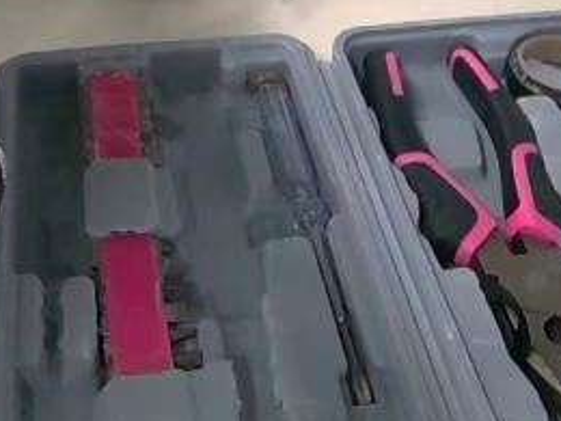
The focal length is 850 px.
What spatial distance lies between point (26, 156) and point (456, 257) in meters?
0.144

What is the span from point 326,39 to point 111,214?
145mm

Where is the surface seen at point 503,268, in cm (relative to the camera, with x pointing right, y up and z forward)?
(6.5, -1.6, 25.6)

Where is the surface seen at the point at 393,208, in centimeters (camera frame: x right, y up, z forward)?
(3.5, 0.1, 26.9)

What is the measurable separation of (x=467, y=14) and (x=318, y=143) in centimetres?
13.1

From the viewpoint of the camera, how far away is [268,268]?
0.256 meters

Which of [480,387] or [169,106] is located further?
[169,106]

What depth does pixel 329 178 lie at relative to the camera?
28.0cm

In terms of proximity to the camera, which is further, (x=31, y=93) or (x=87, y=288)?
(x=31, y=93)

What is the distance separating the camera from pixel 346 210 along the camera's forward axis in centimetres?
26.9

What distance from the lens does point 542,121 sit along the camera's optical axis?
29.9 centimetres

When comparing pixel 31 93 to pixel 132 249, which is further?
pixel 31 93

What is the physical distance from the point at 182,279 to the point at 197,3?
0.535 ft

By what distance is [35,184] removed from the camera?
274mm

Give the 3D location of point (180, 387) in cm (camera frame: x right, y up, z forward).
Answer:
(-2.7, -4.6, 22.5)

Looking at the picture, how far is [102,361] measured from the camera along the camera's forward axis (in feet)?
0.762

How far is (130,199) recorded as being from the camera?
0.261 metres

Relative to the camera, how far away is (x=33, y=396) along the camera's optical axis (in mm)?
225

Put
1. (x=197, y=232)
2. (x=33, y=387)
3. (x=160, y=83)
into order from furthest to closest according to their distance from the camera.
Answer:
1. (x=160, y=83)
2. (x=197, y=232)
3. (x=33, y=387)

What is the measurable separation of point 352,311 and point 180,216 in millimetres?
61

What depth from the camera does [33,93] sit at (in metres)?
0.302

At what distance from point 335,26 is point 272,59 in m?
0.066

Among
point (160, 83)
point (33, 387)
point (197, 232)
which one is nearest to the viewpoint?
point (33, 387)
